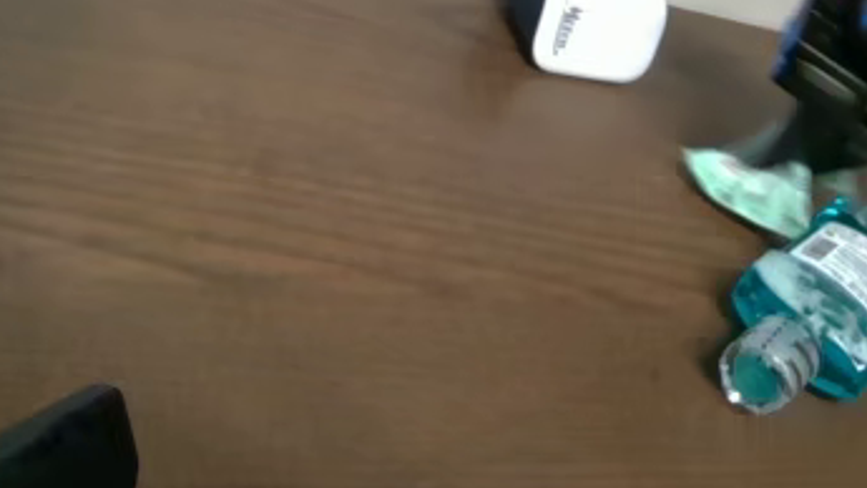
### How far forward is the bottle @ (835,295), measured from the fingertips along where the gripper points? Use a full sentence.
Depth-wise, along the approach, the bottle @ (835,295) lies in front of the fingers by 0.228m.

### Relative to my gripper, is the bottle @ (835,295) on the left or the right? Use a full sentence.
Relative to my fingers, the bottle @ (835,295) is on my right.

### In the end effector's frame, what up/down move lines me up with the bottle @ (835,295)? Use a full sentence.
The gripper's vertical error to the bottle @ (835,295), expressed in its own frame, is 0.148m down.

